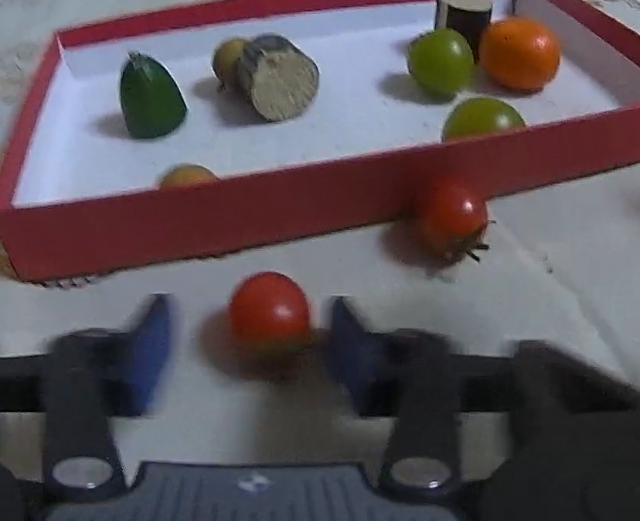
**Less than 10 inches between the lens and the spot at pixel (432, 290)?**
yes

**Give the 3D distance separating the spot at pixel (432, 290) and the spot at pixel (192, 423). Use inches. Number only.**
3.4

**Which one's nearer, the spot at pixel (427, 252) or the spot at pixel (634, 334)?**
spot at pixel (634, 334)

